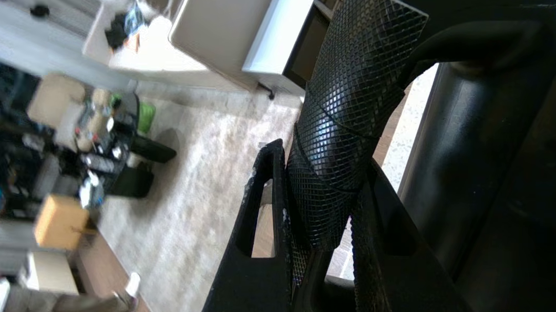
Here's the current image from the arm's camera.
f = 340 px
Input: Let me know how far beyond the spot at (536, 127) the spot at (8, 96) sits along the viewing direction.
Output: 3.39 m
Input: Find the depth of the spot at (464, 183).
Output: 0.11 m
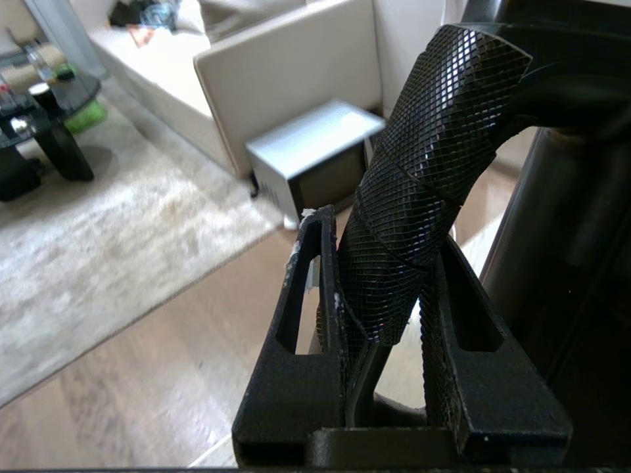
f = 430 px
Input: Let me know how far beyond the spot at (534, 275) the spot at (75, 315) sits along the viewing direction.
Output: 1.51 m
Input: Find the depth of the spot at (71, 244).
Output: 1.96 m
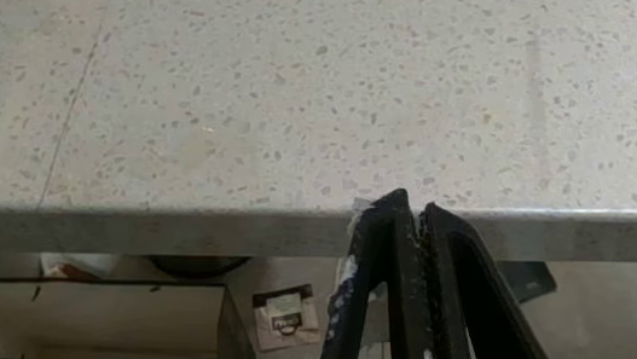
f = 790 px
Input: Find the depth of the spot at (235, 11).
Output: 0.35 m
